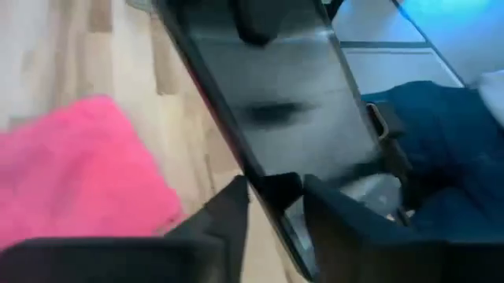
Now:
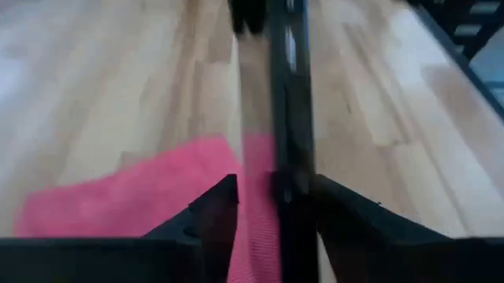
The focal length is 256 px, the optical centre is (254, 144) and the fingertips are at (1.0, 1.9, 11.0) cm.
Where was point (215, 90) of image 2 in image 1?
[100, 59]
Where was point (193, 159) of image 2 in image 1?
[83, 116]
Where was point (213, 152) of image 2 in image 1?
[101, 110]
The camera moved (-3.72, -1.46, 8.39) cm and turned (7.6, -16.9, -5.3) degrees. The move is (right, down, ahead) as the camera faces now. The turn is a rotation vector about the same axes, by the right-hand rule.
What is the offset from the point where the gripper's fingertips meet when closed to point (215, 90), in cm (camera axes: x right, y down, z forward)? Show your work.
Match in image 1: (100, 59)
Lens distortion: small, but the point shifts too little to triangulate reliably
Estimated depth: about 26.4 cm
Right of the camera = (x - centre x) * depth / focal length = (215 - 254) * 26.4 / 256 = -4.0 cm
Down from the camera = (y - centre y) * depth / focal length = (90 - 144) * 26.4 / 256 = -5.6 cm
From the fingertips = (right, down, depth) - fingertips = (-4.0, -5.6, 26.4) - (1.0, 1.9, 11.0) = (-5.0, -7.5, 15.4) cm
Between the fingers? no
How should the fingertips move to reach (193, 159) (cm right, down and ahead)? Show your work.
Match in image 1: (83, 116)
Lens distortion: small
With the camera's turn undone = (83, 116) rotated by (-7.6, 16.9, 5.3) degrees = (179, 141)
Parallax in y = 141 - 159 = -18 px
Pixels from centre = 141 - 144 = -3 px
Depth = (focal length * move down - pixels from centre * move ahead) / parallax = (256 * (-1.46) - (-3) * 8.39) / (-18) = (-373.76 - (-25.17)) / (-18) = -348.59 / (-18) = 19.4 cm
Right of the camera = (x - centre x) * depth / focal length = (193 - 254) * 19.4 / 256 = -4.6 cm
Down from the camera = (y - centre y) * depth / focal length = (159 - 144) * 19.4 / 256 = 1.1 cm
From the fingertips = (right, down, depth) - fingertips = (-4.6, 1.1, 19.4) - (1.0, 1.9, 11.0) = (-5.6, -0.8, 8.4) cm
Between the fingers? no
